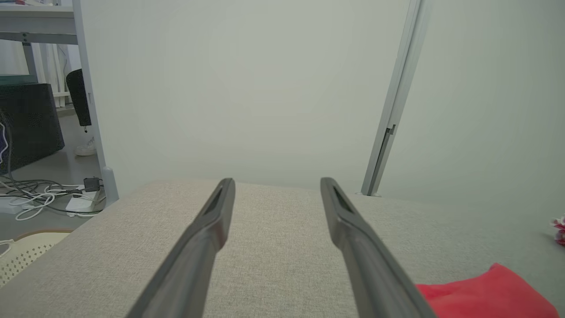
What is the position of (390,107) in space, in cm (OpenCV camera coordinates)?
(35.9, -15.3, 70.6)

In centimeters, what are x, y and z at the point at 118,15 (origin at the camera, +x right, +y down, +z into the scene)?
(-47.2, -40.3, 60.7)

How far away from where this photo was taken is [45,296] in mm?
213

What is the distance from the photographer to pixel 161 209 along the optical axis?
0.383 metres

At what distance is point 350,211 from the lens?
0.082 meters

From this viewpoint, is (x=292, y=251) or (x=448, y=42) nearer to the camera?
(x=292, y=251)

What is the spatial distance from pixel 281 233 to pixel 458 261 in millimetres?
265

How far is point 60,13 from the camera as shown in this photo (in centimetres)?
62.3

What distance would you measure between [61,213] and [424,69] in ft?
5.231

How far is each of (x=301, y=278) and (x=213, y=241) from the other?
0.736 feet

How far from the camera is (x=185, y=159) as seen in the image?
30.18 inches

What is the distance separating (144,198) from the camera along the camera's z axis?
0.419 metres

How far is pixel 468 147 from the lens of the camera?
0.736 meters

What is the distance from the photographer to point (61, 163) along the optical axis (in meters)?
1.486

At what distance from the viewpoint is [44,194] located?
1052 mm

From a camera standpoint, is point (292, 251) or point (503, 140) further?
point (503, 140)

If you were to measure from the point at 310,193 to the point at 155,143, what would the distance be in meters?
0.578

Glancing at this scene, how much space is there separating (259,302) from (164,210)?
9.56 inches

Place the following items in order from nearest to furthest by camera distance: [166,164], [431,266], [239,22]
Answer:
[431,266] < [239,22] < [166,164]

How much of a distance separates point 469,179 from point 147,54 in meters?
1.169

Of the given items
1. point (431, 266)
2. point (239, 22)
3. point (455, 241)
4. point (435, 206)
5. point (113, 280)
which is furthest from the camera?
point (239, 22)

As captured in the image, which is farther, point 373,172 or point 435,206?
point 373,172

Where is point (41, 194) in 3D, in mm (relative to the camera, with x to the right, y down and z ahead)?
(-1224, 210, 1055)
